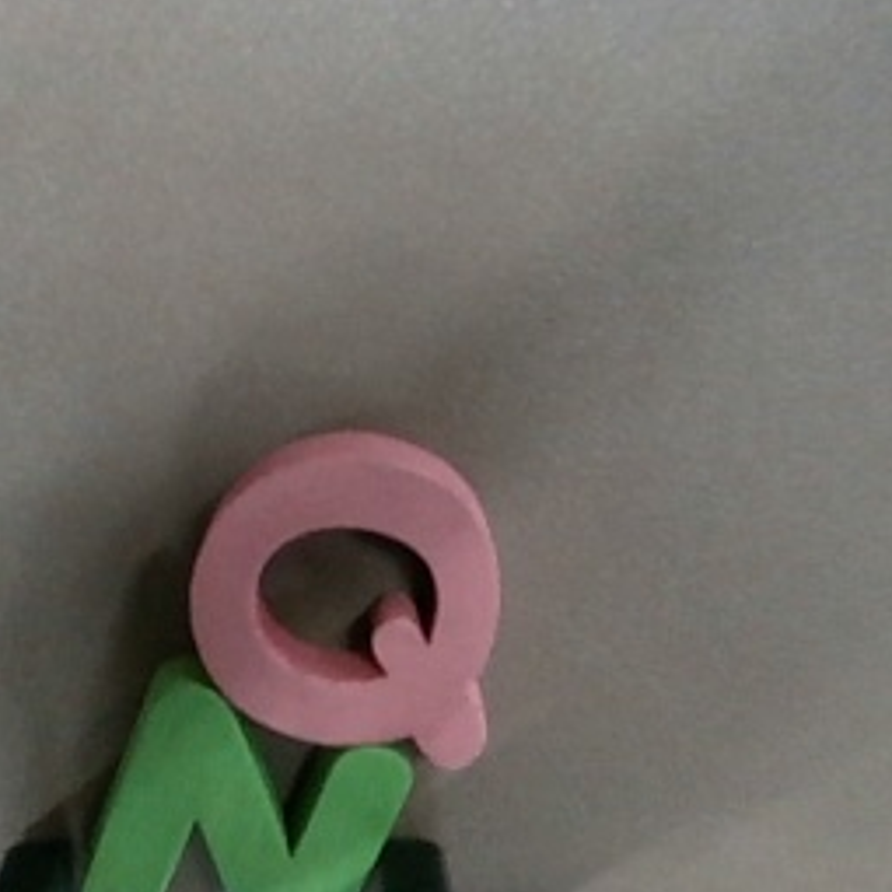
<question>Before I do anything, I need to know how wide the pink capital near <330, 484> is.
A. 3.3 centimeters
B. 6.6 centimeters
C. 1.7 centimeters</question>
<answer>A</answer>
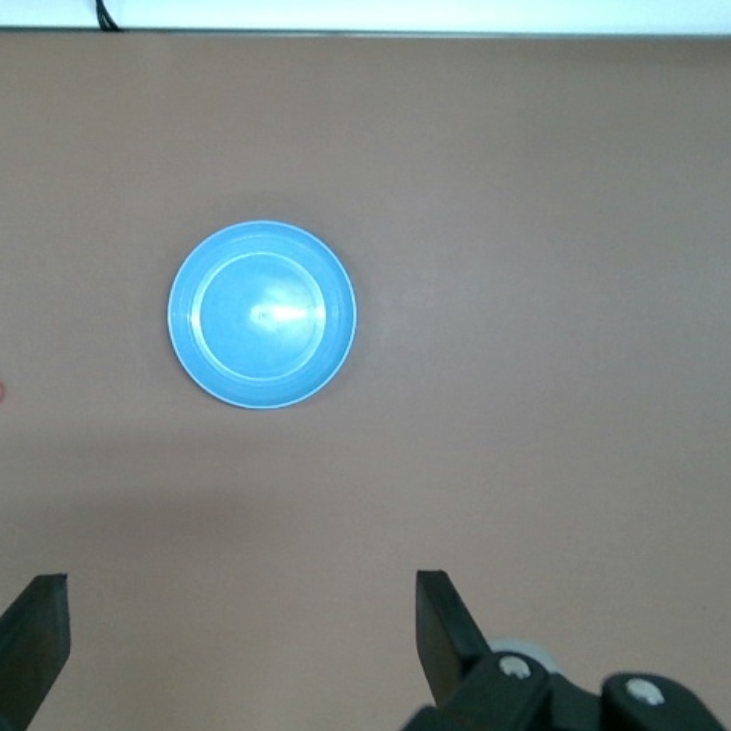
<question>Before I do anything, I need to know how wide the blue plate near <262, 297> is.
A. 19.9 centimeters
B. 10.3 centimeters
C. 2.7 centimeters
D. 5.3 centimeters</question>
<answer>A</answer>
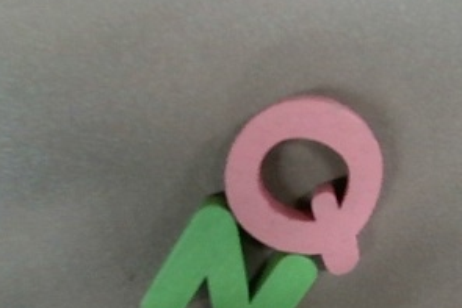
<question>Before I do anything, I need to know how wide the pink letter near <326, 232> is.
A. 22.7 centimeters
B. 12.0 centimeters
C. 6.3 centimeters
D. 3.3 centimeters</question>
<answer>D</answer>
